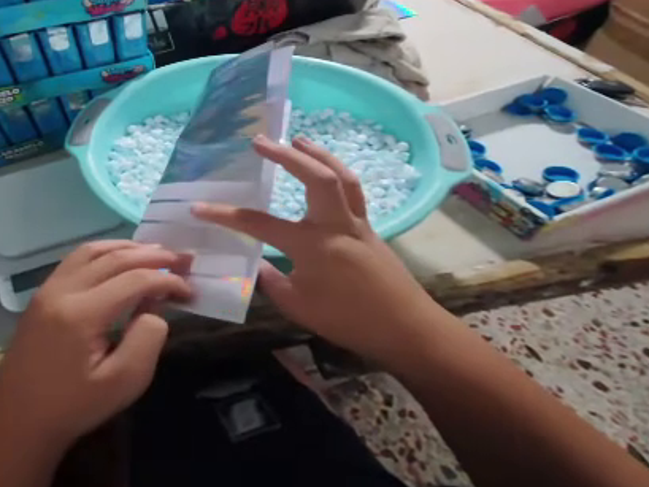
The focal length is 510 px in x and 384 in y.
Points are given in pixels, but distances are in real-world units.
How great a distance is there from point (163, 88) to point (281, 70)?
7.53 inches

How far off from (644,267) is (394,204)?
23.8 cm

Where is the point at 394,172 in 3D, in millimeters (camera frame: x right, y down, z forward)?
(58, -77, 453)

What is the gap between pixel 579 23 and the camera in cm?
143.4

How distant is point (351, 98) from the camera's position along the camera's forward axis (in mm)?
513

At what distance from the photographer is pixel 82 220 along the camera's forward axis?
42.2 cm

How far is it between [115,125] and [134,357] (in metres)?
0.285

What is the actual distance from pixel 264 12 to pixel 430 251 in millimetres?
387

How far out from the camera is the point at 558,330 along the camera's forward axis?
1.384 meters

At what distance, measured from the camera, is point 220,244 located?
0.332 meters

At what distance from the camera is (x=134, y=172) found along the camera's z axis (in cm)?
42.1

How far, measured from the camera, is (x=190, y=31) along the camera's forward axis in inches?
20.70

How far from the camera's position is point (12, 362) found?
0.273 metres

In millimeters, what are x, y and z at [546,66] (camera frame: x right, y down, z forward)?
(289, -303, 717)

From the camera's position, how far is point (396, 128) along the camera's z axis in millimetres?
498

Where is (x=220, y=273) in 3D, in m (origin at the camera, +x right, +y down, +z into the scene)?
(-0.061, 0.025, 0.325)
